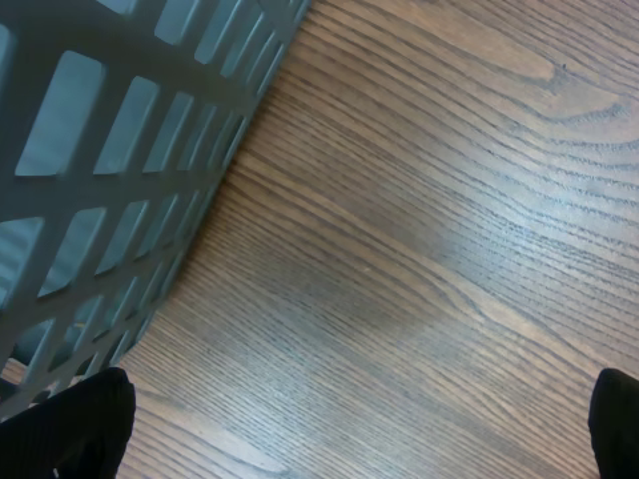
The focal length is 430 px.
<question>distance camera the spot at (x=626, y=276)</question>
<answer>It's about 22.5 centimetres away.</answer>
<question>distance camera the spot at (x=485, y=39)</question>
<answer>It's about 22.3 centimetres away.</answer>
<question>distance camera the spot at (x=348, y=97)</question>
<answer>It's about 24.0 centimetres away.</answer>
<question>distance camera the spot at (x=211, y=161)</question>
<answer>It's about 21.7 centimetres away.</answer>
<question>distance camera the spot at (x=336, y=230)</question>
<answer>It's about 25.0 centimetres away.</answer>
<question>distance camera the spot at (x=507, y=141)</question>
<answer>It's about 22.8 centimetres away.</answer>
